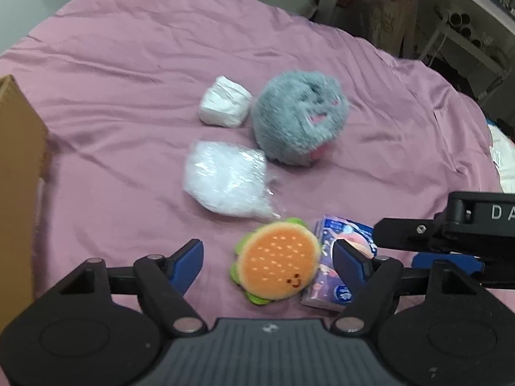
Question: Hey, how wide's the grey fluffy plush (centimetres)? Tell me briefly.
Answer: I'd say 7.4 centimeters.

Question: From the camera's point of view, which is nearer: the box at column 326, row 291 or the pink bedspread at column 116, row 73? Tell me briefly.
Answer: I'd say the box.

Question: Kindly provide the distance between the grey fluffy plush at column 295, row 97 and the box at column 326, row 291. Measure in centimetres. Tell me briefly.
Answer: It's about 15.1 centimeters.

